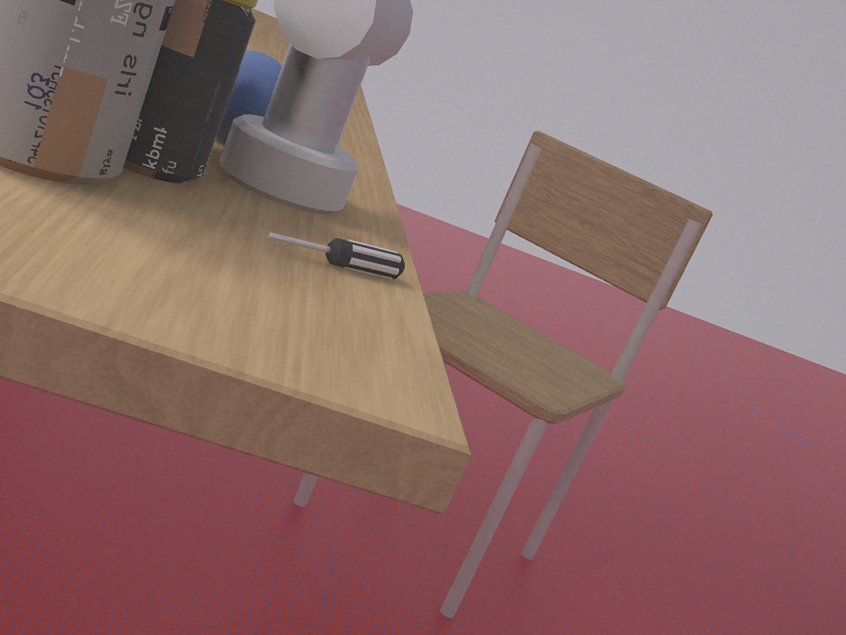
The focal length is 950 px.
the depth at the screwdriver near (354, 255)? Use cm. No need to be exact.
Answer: 49
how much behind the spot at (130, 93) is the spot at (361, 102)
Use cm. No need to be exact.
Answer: 79
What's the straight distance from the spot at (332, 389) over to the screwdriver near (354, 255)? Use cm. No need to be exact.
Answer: 16
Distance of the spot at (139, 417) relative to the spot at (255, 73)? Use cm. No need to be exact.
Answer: 37
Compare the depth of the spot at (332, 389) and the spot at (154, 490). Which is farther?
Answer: spot at (154, 490)
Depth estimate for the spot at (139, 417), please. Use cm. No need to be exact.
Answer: 33
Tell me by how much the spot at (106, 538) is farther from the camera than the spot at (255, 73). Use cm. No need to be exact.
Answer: 96
